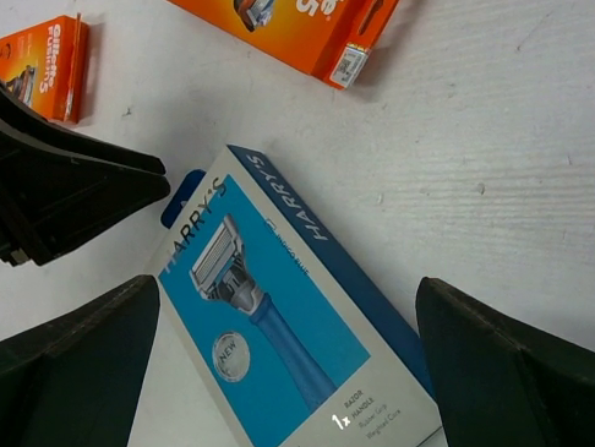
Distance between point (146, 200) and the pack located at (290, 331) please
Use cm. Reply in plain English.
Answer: The distance separating point (146, 200) and the pack located at (290, 331) is roughly 12.1 centimetres.
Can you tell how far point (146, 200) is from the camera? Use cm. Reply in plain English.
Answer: The estimated depth of point (146, 200) from the camera is 29.2 centimetres.
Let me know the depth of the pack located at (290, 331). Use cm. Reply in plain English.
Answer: The distance from the camera to the pack located at (290, 331) is 24.9 centimetres.
